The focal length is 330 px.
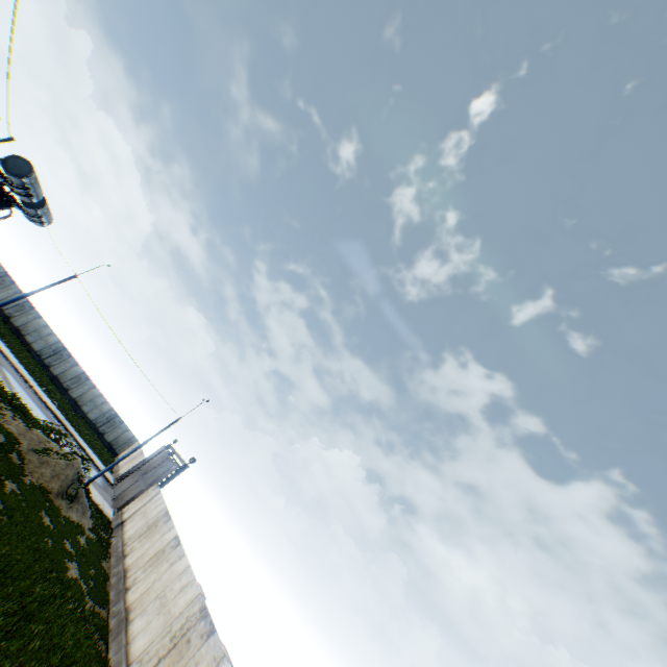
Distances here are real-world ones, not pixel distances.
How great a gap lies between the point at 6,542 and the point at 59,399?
106 feet

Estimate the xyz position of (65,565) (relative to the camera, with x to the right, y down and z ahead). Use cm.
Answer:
(-1191, 1029, 1480)

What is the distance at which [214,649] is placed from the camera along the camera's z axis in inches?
429

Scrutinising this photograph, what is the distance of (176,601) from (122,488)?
2302cm

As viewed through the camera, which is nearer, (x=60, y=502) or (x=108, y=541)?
(x=60, y=502)

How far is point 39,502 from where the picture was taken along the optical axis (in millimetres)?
16672

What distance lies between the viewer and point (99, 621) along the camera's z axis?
14.1 metres

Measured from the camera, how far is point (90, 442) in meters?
36.6

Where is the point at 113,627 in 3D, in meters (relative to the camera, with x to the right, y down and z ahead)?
(-9.49, 12.67, 14.35)

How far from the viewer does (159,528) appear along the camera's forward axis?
66.6 feet

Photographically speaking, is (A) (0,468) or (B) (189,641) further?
(A) (0,468)

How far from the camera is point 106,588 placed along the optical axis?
1684cm

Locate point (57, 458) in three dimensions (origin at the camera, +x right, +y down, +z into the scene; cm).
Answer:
(-1660, 750, 2008)

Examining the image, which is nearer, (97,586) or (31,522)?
(31,522)

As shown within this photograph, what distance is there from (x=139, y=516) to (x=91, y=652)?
12650mm

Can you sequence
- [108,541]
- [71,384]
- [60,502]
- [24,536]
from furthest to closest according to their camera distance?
[71,384] → [108,541] → [60,502] → [24,536]

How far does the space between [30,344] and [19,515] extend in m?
38.2

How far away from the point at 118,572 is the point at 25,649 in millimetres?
10783

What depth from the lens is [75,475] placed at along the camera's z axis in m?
20.6

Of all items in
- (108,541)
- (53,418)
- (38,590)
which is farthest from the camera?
(53,418)

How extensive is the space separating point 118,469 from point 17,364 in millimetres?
15427

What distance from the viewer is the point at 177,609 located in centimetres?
1343

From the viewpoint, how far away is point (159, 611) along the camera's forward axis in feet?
45.4
